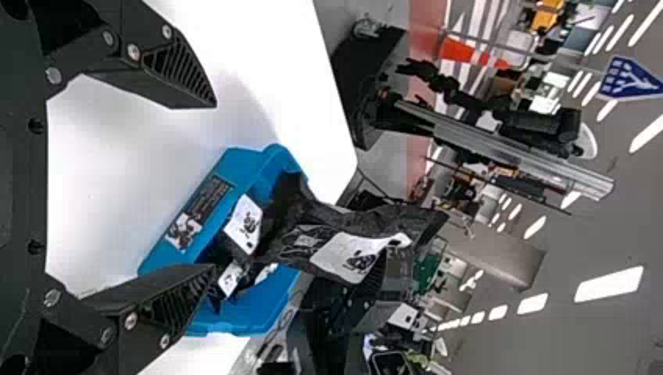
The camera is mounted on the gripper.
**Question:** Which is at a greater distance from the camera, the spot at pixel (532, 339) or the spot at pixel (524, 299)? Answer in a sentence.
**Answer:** Out of the spot at pixel (532, 339) and the spot at pixel (524, 299), the one further from the camera is the spot at pixel (524, 299).

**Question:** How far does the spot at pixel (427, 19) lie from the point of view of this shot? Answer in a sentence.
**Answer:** The scene depth at the spot at pixel (427, 19) is 3.02 metres.

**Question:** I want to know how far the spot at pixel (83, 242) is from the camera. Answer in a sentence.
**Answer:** From where the picture was taken, the spot at pixel (83, 242) is about 0.31 metres away.

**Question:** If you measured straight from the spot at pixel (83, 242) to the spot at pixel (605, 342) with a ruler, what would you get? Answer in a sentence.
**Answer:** Taking depth into account, the spot at pixel (83, 242) and the spot at pixel (605, 342) are 4.39 metres apart.

